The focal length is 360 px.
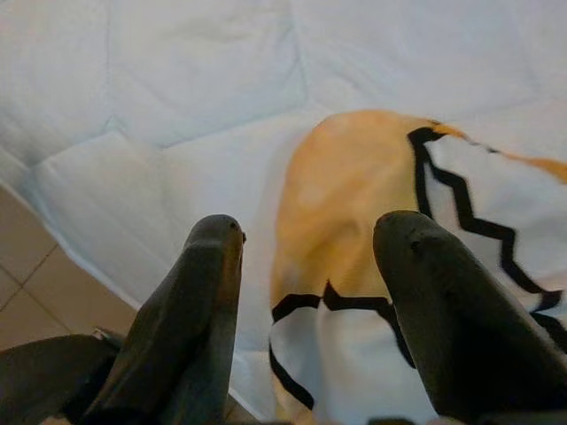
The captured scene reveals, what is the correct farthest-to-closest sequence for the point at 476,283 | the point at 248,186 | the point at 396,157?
the point at 248,186
the point at 396,157
the point at 476,283

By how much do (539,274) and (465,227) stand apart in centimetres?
3.0

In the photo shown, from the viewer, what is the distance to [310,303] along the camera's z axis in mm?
134

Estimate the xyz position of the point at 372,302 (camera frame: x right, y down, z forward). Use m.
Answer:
(0.031, 0.032, 0.123)

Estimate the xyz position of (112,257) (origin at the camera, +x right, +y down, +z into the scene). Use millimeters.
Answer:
(-108, 30, 229)

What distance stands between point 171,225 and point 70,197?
0.075 m

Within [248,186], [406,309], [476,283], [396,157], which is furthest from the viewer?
[248,186]

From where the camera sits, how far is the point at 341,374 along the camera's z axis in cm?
12.9

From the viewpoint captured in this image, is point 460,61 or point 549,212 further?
point 460,61

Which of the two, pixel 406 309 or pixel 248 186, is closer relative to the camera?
pixel 406 309

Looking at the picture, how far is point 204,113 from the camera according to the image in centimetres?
20.3

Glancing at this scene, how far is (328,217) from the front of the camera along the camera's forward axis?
130mm

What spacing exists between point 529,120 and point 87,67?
24.9 centimetres

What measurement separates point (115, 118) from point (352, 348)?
18.2 centimetres

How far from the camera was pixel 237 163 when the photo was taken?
19.5 cm

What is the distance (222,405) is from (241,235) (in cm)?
4.4

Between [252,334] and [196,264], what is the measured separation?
12.7cm

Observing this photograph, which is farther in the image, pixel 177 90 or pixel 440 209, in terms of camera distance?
pixel 177 90

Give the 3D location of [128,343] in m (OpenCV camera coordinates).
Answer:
(-0.026, 0.023, 0.061)

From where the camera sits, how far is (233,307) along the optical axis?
0.084m

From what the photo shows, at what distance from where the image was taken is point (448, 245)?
2.98 inches

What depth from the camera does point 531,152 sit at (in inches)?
6.73

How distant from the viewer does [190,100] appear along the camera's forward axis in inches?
8.09
